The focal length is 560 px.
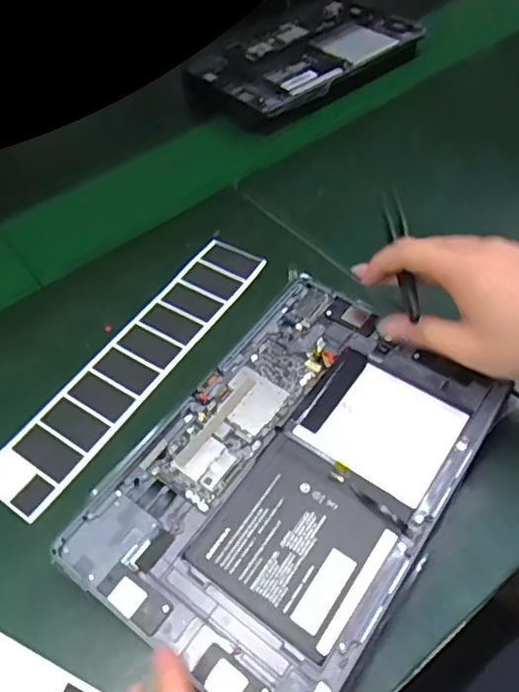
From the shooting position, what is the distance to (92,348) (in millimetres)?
432

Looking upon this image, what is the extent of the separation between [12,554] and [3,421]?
0.098m

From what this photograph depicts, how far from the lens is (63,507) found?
0.356 m

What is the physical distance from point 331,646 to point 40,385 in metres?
0.269

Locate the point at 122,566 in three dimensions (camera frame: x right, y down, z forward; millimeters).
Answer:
(-75, 121, 304)

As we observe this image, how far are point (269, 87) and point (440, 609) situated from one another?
53.1 centimetres

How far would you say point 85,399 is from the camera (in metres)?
0.405

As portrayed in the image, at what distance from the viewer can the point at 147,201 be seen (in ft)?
1.777

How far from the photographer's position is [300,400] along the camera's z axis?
1.196 ft

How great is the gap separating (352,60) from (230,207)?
0.832 ft

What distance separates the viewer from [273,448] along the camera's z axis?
1.127 feet

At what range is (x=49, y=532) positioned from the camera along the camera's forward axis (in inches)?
13.61

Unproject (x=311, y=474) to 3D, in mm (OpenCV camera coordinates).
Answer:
(31, 76, 333)

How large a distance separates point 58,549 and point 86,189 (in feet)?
1.259

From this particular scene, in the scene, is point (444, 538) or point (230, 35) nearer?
point (444, 538)

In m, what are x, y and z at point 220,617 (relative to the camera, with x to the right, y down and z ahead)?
(-0.020, 0.142, 0.289)

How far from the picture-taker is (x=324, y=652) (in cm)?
27.5

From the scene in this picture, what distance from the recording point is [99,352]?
1.408 ft

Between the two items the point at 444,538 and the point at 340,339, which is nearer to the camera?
the point at 444,538

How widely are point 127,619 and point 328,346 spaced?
0.209 metres

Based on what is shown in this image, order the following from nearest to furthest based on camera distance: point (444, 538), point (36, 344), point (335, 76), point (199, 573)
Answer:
point (199, 573) → point (444, 538) → point (36, 344) → point (335, 76)

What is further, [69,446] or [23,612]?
[69,446]

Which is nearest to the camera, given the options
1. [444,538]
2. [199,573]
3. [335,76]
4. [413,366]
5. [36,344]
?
[199,573]
